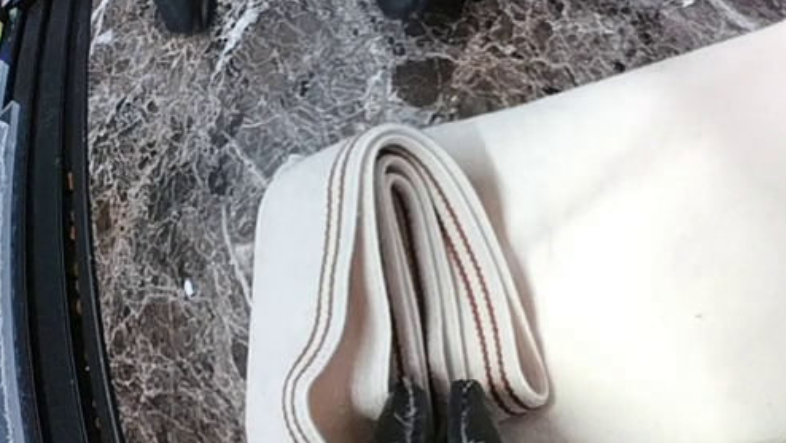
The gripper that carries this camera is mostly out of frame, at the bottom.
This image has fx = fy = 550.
**How far is the white cloth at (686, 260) displaced sideways from the gripper fingers?
A) right 47 mm B) left 47 mm**
A

**how about the white cloth, up or down from the tool axis in the gripper cam?
A) down B) up**
B

**How far ahead of the fingertips is the white cloth, measured along the gripper's pointing direction?
A) 27 mm B) 13 mm**
B

